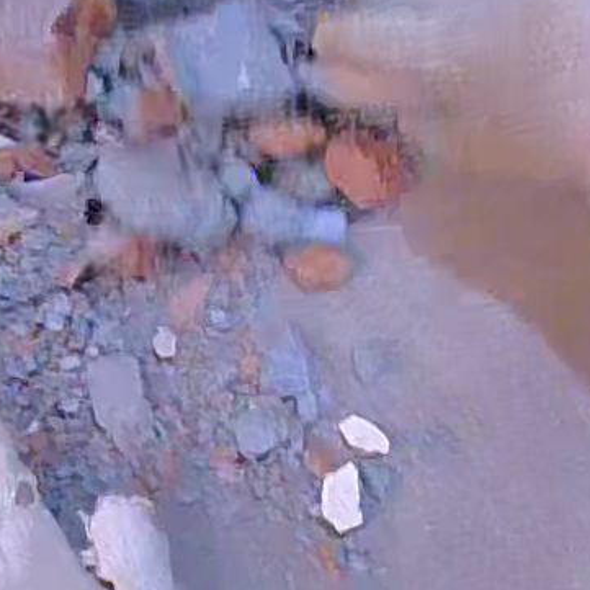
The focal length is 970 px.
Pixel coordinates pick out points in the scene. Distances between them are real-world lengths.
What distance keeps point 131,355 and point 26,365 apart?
55 mm

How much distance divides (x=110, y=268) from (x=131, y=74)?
0.335ft

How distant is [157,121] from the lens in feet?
1.660

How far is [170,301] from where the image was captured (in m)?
0.526

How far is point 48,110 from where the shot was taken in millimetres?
496

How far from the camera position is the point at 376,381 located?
1.725 feet

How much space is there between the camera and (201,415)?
1.687ft

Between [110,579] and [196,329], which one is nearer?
[110,579]

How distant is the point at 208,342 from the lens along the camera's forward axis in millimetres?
524

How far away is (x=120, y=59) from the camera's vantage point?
506 millimetres

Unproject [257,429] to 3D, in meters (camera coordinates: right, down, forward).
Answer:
(-0.021, 0.071, 0.514)

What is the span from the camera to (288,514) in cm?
50.6

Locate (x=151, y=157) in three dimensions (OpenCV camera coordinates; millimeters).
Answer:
(-76, -71, 506)

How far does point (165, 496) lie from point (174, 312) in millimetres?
98

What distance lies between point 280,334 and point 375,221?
0.263ft

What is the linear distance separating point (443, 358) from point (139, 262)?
170mm

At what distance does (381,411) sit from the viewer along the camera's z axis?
0.522m

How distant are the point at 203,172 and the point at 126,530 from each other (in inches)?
7.45

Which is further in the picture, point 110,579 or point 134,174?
point 134,174

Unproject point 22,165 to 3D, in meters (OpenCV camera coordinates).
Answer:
(-0.142, -0.067, 0.497)
